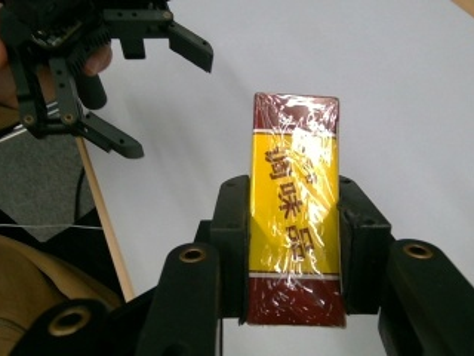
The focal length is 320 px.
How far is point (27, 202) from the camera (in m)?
1.118
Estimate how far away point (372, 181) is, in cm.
32.9
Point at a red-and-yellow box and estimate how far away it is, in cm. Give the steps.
Pixel: (295, 298)
Edges: (296, 323), (301, 95)
Size in pixels = sqrt((301 - 296)^2 + (323 - 95)^2) = 228 px
True size: about 6.6 cm
Depth = focal length * true size / size in pixels = 320 * 6.6 / 228 = 9.3 cm
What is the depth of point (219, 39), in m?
0.435
